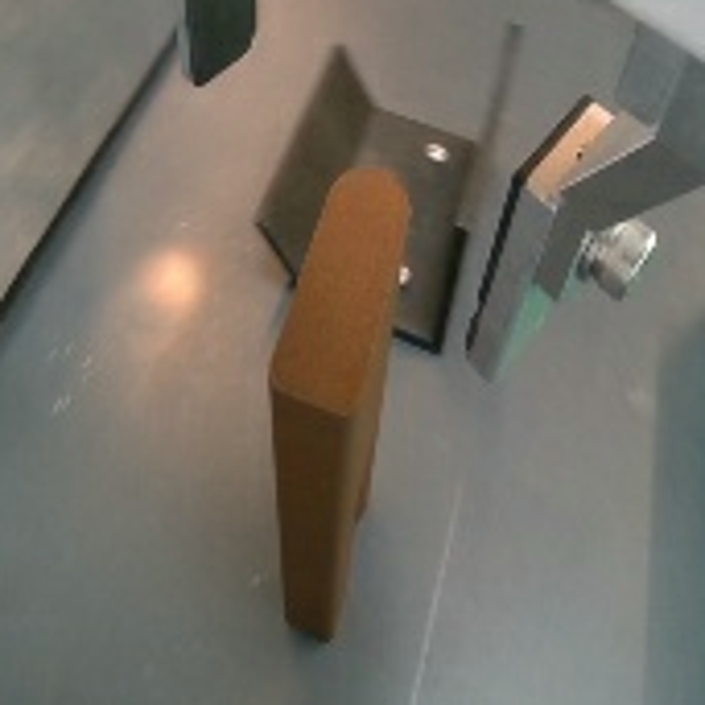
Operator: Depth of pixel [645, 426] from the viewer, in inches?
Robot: about 13.2 in
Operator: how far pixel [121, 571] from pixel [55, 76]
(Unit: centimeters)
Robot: about 22.3 cm
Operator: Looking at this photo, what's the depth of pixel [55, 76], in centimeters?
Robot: about 36.3 cm
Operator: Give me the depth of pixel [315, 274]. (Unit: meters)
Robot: about 0.172 m
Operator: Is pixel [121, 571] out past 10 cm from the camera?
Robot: yes
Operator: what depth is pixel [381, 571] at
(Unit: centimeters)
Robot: about 29.6 cm
